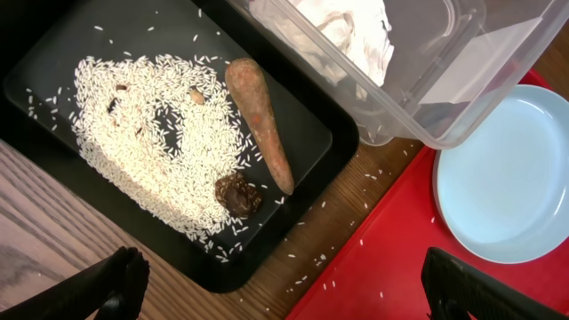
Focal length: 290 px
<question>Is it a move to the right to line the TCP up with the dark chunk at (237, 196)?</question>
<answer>no</answer>
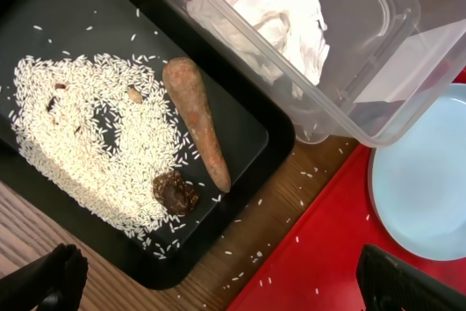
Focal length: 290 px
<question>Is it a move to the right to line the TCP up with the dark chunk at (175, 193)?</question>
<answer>no</answer>
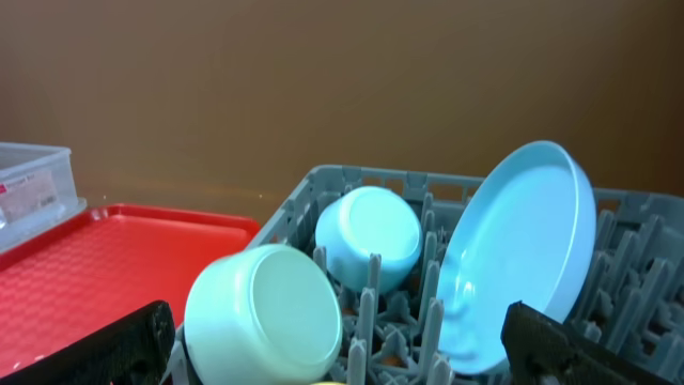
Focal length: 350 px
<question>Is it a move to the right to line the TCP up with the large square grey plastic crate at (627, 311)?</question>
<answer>yes</answer>
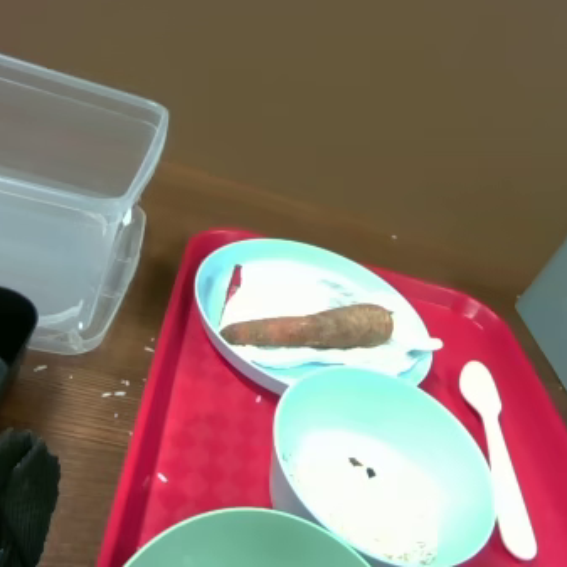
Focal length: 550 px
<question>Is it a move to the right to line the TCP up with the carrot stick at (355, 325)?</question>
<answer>yes</answer>
